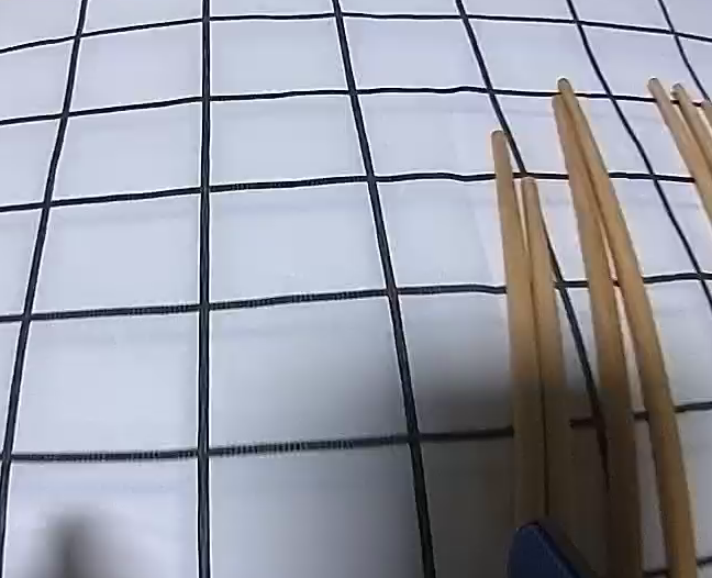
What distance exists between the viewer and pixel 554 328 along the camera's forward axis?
6.64 inches

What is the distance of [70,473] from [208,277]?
61mm

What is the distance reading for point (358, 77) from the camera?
0.218m

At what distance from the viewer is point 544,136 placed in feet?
0.688

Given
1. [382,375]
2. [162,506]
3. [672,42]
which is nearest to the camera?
[162,506]

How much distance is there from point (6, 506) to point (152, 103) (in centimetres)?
13.4

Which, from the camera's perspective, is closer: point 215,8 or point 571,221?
point 571,221

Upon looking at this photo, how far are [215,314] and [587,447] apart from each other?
9.7 cm

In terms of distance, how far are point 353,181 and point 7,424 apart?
11.5 centimetres

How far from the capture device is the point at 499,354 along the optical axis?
0.540ft

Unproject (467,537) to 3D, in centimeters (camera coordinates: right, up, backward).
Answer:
(2.6, -5.3, -13.9)

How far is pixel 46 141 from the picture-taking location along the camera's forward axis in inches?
7.72

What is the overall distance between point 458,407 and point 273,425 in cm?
4.4

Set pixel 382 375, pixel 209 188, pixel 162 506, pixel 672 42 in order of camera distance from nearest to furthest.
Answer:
pixel 162 506 → pixel 382 375 → pixel 209 188 → pixel 672 42

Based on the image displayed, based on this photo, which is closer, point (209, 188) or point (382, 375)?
point (382, 375)

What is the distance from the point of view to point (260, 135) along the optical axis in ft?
0.660

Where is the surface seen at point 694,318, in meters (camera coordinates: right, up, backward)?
(0.097, -0.007, -0.175)

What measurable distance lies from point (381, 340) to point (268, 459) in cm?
4.1

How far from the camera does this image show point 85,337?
6.26 inches

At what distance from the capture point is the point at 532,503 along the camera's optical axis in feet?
0.470

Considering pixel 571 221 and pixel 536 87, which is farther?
pixel 536 87

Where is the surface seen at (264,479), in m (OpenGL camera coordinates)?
(-0.020, -0.042, -0.143)

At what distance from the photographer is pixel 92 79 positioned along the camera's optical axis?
21.1 centimetres
